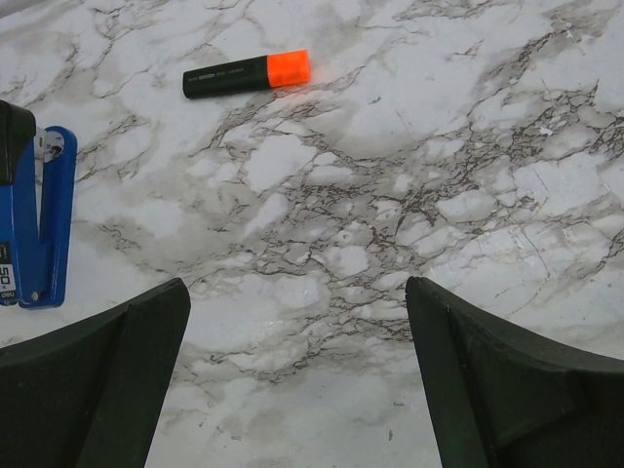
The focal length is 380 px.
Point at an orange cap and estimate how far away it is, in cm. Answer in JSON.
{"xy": [289, 68], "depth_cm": 29.9}
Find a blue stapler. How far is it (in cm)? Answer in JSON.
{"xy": [39, 219], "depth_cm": 28.8}
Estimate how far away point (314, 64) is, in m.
0.315
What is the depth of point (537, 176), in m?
0.272
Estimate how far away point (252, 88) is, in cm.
31.0
